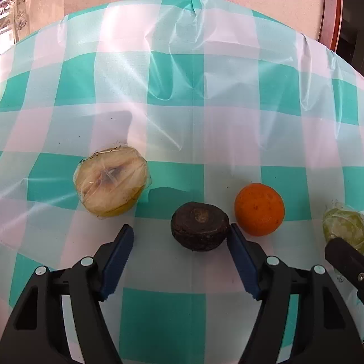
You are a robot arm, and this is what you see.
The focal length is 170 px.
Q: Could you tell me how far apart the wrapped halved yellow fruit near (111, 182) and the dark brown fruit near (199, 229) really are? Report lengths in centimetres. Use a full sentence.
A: The segment joining the wrapped halved yellow fruit near (111, 182) and the dark brown fruit near (199, 229) has a length of 7.1 cm.
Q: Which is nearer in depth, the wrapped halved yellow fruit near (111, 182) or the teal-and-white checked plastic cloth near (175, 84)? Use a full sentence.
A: Of the wrapped halved yellow fruit near (111, 182) and the teal-and-white checked plastic cloth near (175, 84), the shallower in depth is the wrapped halved yellow fruit.
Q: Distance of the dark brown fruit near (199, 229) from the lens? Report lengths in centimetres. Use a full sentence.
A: Looking through the camera, the dark brown fruit near (199, 229) is about 10.4 cm away.
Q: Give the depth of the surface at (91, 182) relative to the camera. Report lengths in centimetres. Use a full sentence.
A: Along the camera's viewing axis, the surface at (91, 182) is 11.9 cm out.
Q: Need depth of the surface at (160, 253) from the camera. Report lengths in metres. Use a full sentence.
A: The estimated depth of the surface at (160, 253) from the camera is 0.117 m.
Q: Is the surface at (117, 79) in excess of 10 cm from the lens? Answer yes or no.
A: yes
